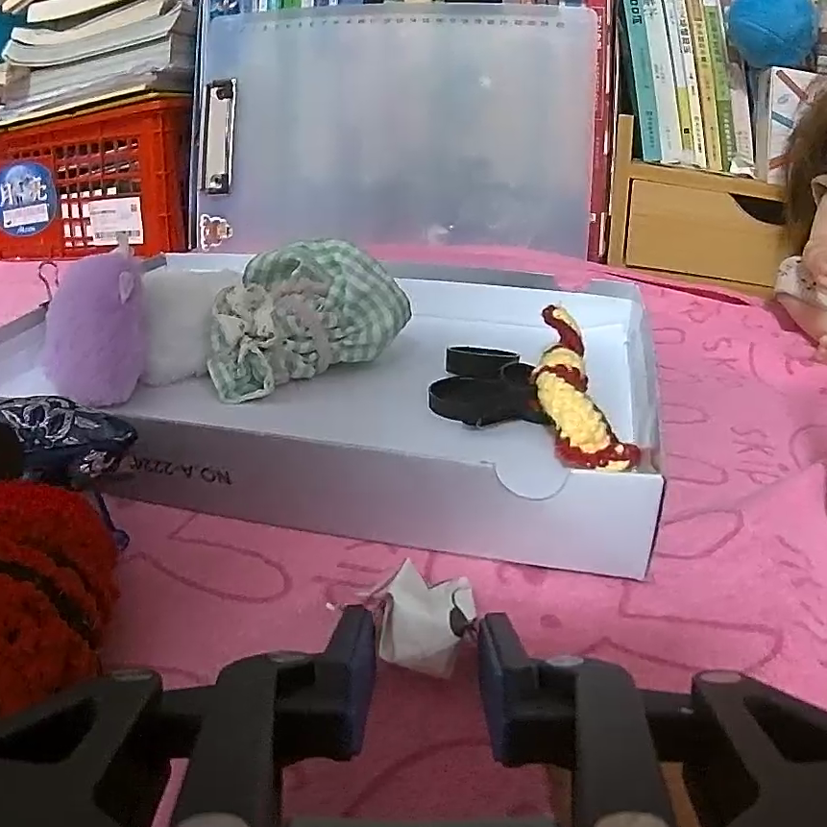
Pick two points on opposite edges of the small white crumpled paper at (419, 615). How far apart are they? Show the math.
Physical size ≈ 1.7 cm
Edges: (403, 667), (429, 587)
Size in pixels = √((429 - 403)² + (667 - 587)²) = 84 px
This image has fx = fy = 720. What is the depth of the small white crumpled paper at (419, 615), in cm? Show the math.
Distance from the camera = focal length · physical size / size in pixels = 720 · 1.7 / 84 = 14.6 cm
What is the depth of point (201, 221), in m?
0.556
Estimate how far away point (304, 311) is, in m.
0.308
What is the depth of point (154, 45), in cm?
50.8
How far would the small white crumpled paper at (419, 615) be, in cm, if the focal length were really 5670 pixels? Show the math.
Distance from the camera = focal length · physical size / size in pixels = 5670 · 1.7 / 84 = 114.8 cm
